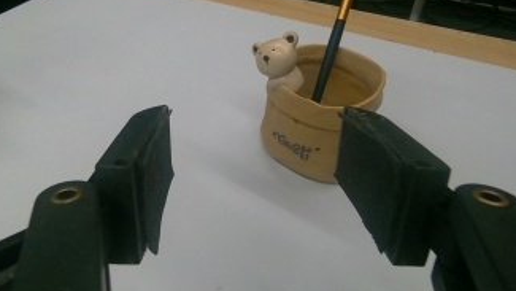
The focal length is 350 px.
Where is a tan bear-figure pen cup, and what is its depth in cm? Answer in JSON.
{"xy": [300, 126], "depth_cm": 22.9}
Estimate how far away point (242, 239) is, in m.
0.233
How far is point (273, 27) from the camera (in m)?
0.436
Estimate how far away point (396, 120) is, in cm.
29.9
